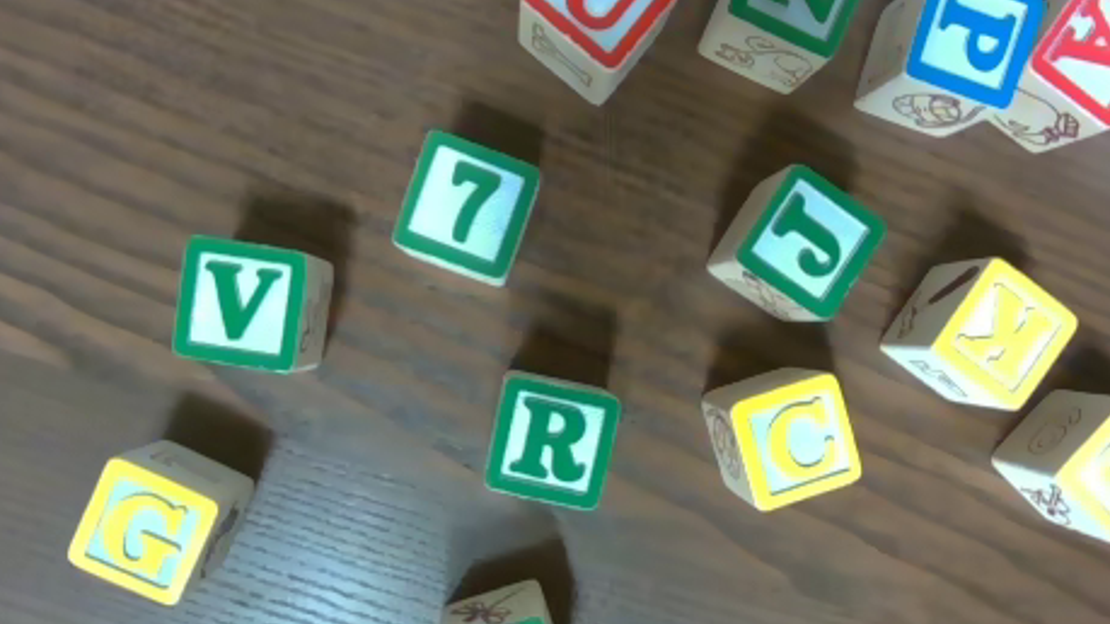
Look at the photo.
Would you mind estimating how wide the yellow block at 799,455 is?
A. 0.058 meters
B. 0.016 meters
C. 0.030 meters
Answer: C. 0.030 meters
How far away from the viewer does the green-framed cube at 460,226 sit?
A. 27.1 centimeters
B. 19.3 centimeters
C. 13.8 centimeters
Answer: B. 19.3 centimeters
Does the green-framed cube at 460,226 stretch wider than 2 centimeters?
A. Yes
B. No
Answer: A. Yes
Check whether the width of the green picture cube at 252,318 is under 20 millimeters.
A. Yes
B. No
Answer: B. No
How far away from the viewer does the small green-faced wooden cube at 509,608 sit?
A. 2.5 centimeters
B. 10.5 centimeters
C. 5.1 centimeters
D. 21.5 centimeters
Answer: D. 21.5 centimeters
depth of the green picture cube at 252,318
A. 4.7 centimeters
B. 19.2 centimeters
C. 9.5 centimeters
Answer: B. 19.2 centimeters
